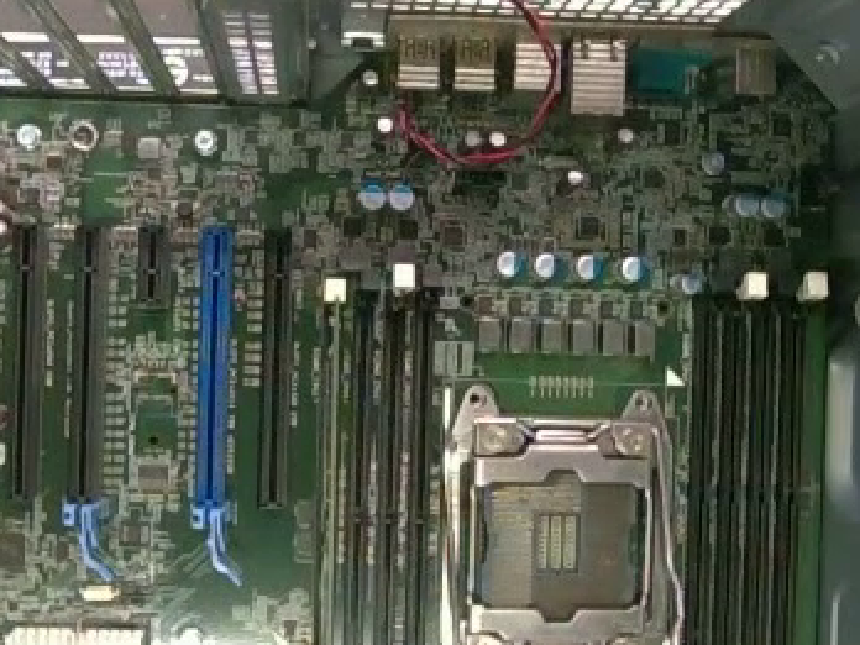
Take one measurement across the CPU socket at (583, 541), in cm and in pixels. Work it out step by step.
True size ~ 7.6 cm
Edges: (446, 541), (670, 541)
Size in the image = 670 - 446 = 224 px
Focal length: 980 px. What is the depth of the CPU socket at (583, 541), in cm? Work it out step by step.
Distance from the camera = focal length * true size / size in the image = 980 * 7.6 / 224 = 33.2 cm
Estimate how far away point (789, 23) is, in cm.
26.8
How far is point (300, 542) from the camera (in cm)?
32.4
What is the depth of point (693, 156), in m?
0.33
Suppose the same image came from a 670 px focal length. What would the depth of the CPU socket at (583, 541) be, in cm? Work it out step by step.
Distance from the camera = focal length * true size / size in the image = 670 * 7.6 / 224 = 22.7 cm
